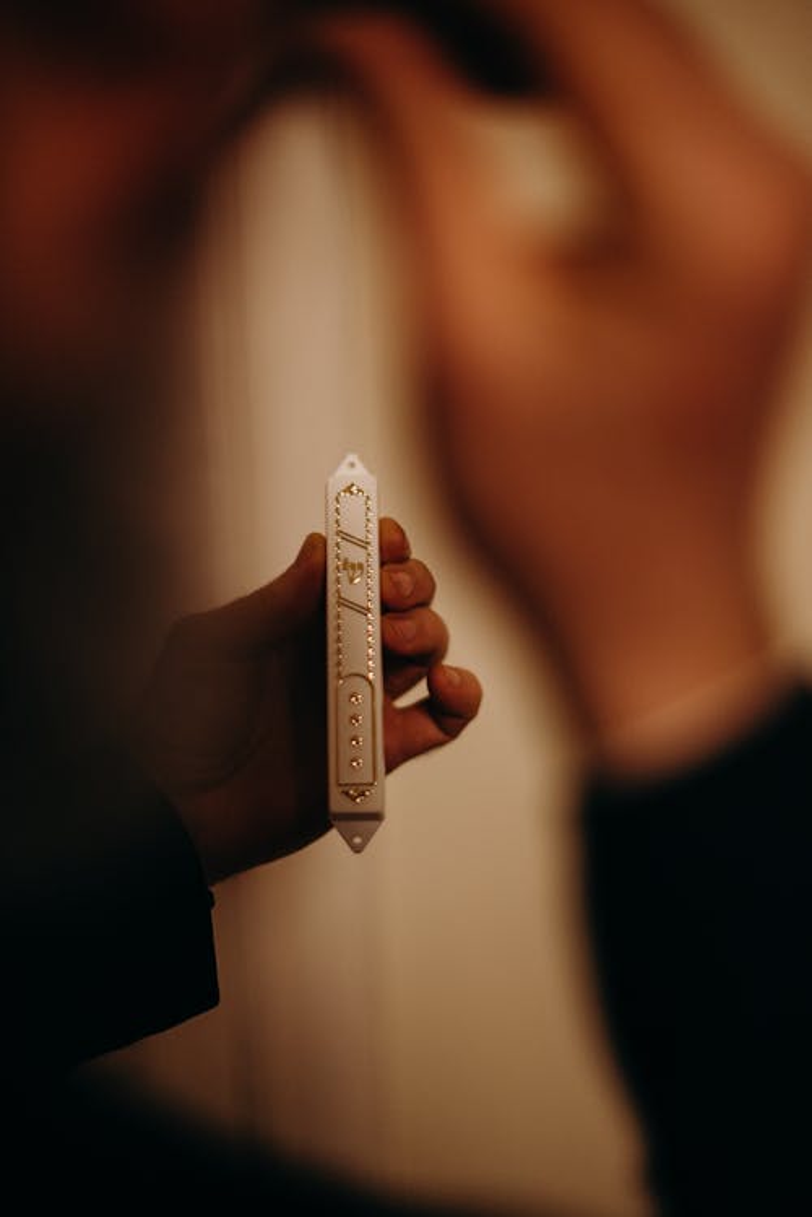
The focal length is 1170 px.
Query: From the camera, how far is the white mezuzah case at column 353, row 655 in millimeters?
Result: 443mm
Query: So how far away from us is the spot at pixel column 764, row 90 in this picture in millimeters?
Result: 498mm
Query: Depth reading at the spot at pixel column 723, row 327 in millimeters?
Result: 499mm
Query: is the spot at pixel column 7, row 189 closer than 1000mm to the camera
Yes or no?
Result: yes
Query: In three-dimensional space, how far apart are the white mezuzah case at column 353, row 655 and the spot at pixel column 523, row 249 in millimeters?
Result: 186mm
